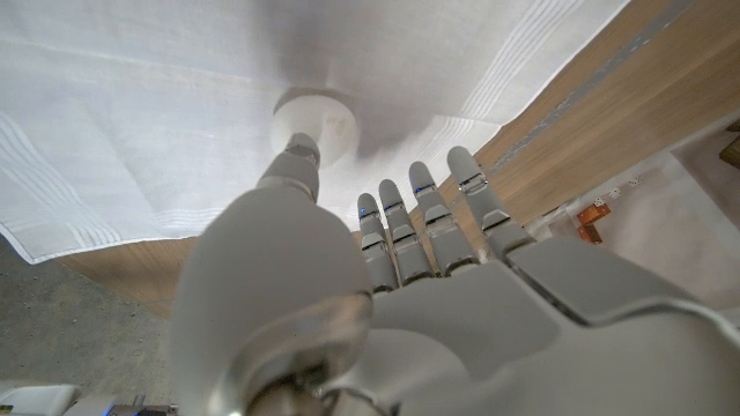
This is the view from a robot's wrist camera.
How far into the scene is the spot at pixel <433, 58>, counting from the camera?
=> roughly 6.3 inches
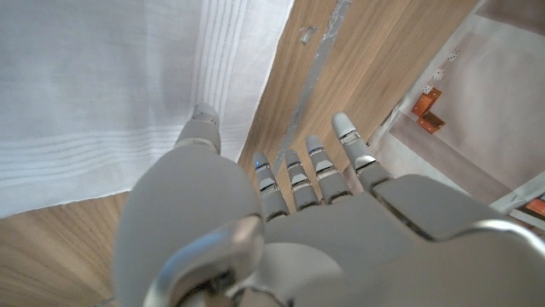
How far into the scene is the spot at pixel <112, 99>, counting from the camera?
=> roughly 4.7 inches
